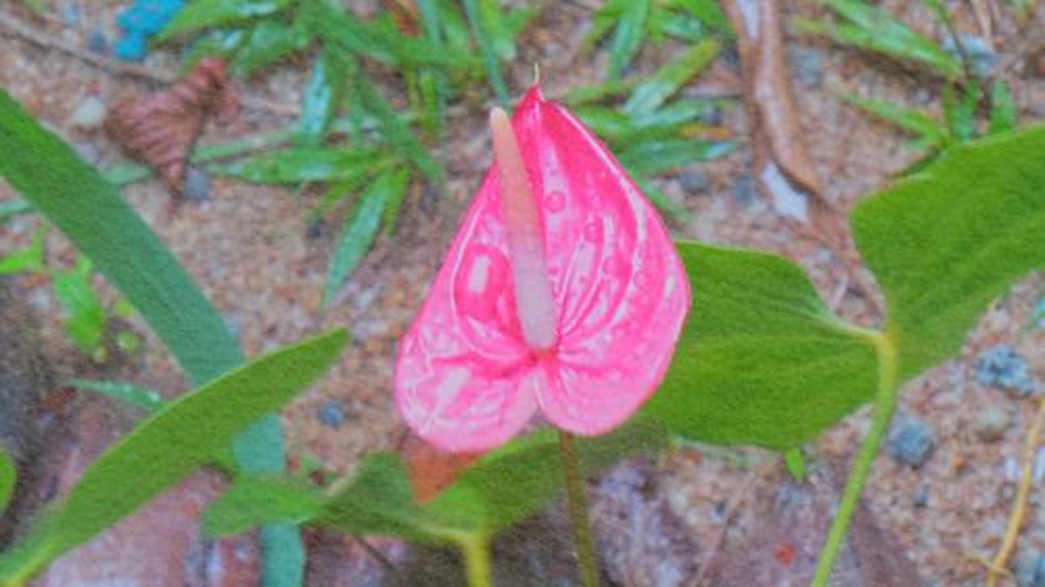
### Any idea how wide the small pebble seen at (1004, 370) is (m)? Leave out the unit.
0.014

### For the pink anthurium bloom, is its width over 0.2 meters?
no

### How broad is the green plant stalk seen at (864, 456) (m)? Leave out the unit.
0.004

### In this picture, how far from the camera is the green leaf seen at (450, 510) (m)? Leave out the unit.
0.774

